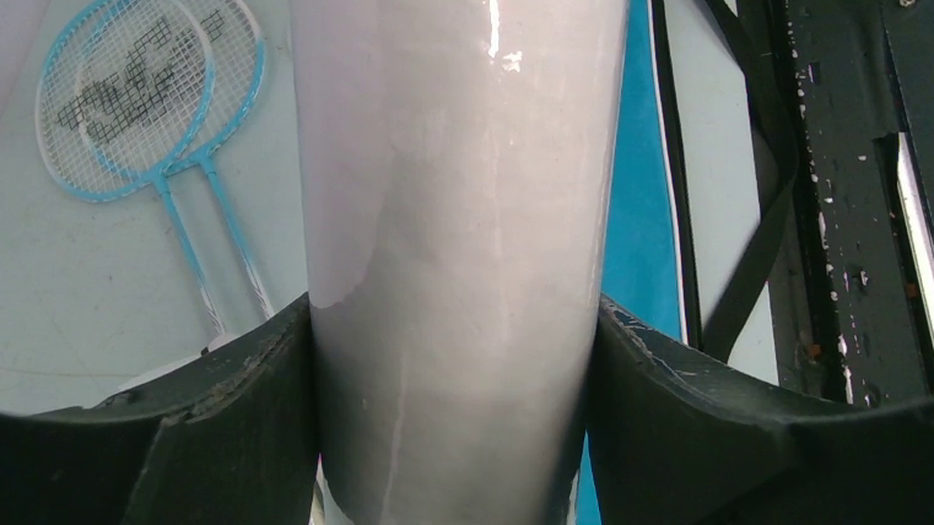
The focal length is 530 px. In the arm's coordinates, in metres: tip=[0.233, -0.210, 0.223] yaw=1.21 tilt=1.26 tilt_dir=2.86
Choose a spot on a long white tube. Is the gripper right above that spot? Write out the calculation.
Long white tube: pixel (460, 31)
Going straight down, the gripper lands at: (456, 295)
Gap right in the picture ≈ 0.021 m
Gap up in the picture ≈ 0.018 m
Picture right, in the arm's axes = (cos(yaw), sin(yaw)) = (cos(1.21), sin(1.21)) = (0.353, 0.936)
Picture up, in the arm's axes = (-sin(yaw), cos(yaw)) = (-0.936, 0.353)
Move = gap right × picture right + gap up × picture up = 0.021 × (0.353, 0.936) + 0.018 × (-0.936, 0.353) = (-0.009, 0.026) m
Goal = tip + move = (0.233, -0.210) + (-0.009, 0.026) = (0.224, -0.184) m
Length of the move = √((-0.009)² + 0.026²) = 0.028 m
Lined up (within 0.02 m)? 0.028 ≥ 0.02, so no
